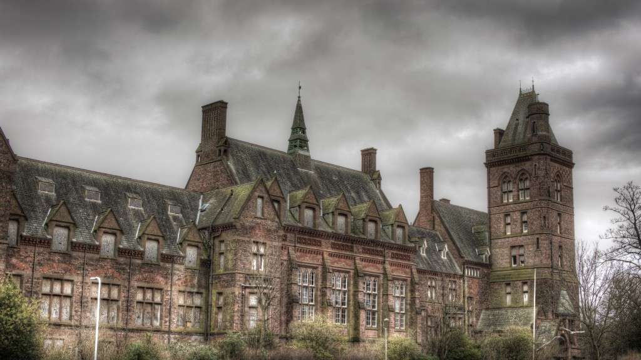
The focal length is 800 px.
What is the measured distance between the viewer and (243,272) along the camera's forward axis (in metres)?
55.2

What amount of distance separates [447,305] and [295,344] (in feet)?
69.2

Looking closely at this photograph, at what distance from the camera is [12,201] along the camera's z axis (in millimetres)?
46750

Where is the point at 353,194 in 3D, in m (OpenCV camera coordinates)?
(3.05, 1.28, 72.50)

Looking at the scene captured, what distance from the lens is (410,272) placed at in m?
70.0

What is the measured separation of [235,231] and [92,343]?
43.1ft

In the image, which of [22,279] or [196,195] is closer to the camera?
[22,279]

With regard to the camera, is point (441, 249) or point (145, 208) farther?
point (441, 249)

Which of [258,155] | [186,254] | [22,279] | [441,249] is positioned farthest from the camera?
[441,249]

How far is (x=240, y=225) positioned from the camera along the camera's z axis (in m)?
55.6

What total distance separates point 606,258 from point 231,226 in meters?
28.0

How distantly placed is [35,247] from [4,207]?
3.34 meters

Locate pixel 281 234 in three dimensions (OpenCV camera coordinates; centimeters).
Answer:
(-287, 402, 5853)

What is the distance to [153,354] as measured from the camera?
44.8m

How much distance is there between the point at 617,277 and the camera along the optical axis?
231 ft

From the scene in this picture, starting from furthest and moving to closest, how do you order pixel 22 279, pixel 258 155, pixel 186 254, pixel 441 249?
pixel 441 249
pixel 258 155
pixel 186 254
pixel 22 279

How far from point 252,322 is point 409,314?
18544 millimetres

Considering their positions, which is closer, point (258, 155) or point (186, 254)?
point (186, 254)

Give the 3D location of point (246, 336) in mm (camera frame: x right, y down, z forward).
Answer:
(-4823, 10282, 52250)

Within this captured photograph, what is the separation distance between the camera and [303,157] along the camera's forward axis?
7056 cm

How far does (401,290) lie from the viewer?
227 ft

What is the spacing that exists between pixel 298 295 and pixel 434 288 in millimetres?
20512

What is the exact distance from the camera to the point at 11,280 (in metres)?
44.6
